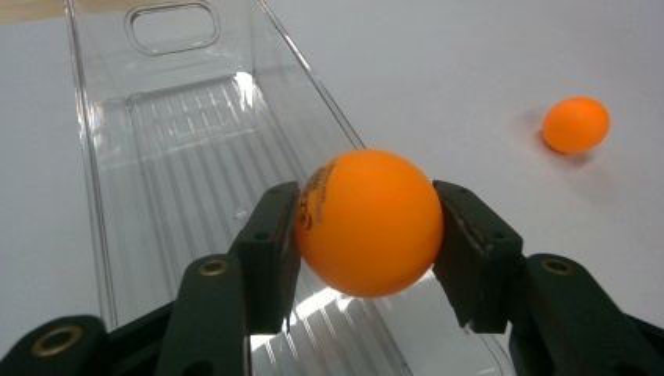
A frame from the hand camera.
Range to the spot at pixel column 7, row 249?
It's 0.176 metres away.
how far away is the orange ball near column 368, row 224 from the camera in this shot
Estimated at 0.074 metres.
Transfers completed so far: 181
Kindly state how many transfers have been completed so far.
181 transfers
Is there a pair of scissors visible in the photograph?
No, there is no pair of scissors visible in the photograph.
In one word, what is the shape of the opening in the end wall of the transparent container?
Oval
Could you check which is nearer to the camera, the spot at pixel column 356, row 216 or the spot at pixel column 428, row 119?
The spot at pixel column 356, row 216 is the nearer one.
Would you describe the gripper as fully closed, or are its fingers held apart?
The gripper is partly open, with its fingers held apart by the object between them.
